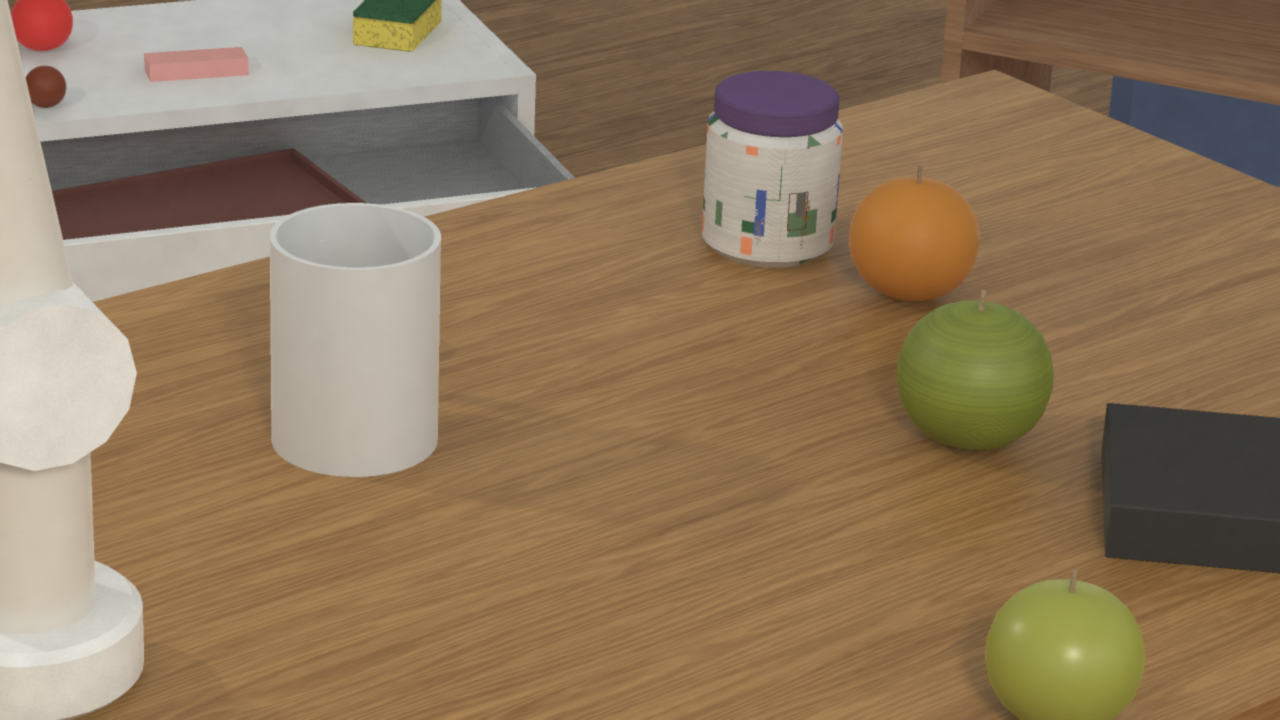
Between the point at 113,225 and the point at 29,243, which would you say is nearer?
the point at 29,243

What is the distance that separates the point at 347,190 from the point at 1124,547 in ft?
5.33

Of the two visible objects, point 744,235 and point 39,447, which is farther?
point 744,235

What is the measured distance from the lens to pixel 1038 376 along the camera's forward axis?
1.57 metres

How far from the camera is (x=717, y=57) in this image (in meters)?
4.58

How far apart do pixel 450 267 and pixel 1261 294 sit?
458mm

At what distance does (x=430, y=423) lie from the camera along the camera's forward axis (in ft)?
5.13

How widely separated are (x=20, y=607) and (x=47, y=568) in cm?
2.1

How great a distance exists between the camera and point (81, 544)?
1.33 metres

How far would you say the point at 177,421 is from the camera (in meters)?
1.59

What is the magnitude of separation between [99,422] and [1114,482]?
1.637 ft

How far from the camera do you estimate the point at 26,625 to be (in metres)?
1.33

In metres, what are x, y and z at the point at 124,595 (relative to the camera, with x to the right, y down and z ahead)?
(-0.221, 0.101, 1.363)

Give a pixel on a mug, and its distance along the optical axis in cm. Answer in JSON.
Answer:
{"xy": [354, 338], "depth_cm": 151.5}

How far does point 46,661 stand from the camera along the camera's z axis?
131.6 cm

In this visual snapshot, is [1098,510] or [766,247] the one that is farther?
[766,247]

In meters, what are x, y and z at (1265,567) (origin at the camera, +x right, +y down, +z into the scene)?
(0.295, 0.098, 1.496)

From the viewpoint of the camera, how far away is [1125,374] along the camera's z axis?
169.0cm
